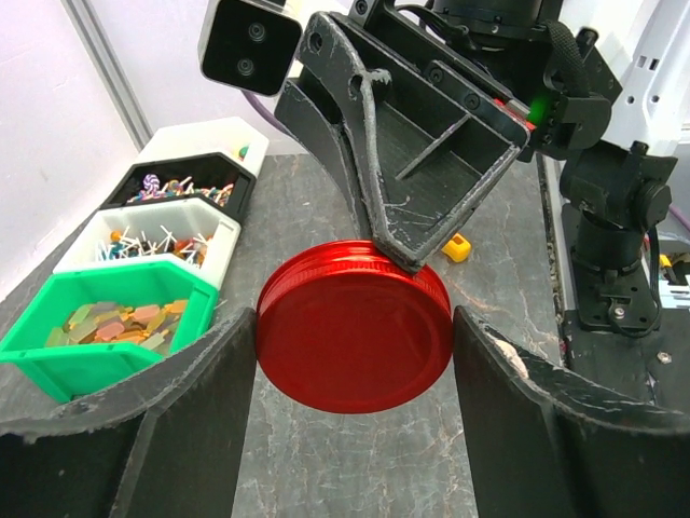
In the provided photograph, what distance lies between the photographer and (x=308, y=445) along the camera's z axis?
40.4 cm

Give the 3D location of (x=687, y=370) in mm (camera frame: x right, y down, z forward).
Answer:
(293, 95, 384)

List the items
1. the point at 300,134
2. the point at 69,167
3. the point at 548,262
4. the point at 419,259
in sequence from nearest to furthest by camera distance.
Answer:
the point at 419,259 → the point at 300,134 → the point at 548,262 → the point at 69,167

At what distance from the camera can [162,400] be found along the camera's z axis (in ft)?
0.26

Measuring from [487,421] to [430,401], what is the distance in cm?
32.4

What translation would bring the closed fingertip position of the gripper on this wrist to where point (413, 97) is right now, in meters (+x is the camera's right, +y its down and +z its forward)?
(0.024, -0.084, 0.038)

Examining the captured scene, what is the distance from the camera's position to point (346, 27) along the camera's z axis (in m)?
0.19

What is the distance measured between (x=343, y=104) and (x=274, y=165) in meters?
0.63

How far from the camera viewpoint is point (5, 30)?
26.20 inches

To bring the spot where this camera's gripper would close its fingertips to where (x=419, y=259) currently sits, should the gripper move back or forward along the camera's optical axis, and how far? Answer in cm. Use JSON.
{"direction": "back", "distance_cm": 1.8}

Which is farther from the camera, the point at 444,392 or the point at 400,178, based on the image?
the point at 444,392

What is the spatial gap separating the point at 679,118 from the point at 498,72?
0.22m

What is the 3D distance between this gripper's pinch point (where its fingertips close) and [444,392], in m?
0.30

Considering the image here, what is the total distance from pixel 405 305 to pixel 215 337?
0.173ft

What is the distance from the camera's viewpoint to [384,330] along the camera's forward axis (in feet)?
0.45

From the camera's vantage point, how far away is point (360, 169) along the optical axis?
15.8 centimetres

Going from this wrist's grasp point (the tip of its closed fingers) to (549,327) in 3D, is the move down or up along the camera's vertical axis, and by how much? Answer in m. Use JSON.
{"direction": "down", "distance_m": 0.048}

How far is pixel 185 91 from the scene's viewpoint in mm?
830

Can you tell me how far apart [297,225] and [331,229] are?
2.14 inches

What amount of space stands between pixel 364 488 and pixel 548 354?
20.5cm

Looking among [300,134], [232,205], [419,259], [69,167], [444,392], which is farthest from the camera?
[69,167]

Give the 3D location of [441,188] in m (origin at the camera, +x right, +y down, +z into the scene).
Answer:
(0.034, -0.024, 0.161)

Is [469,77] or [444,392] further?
[444,392]

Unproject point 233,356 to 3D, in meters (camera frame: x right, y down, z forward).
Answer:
(-0.027, 0.024, 0.116)

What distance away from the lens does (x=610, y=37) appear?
0.914 feet

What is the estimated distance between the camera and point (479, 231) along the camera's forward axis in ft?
1.89

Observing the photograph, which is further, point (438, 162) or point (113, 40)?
point (113, 40)
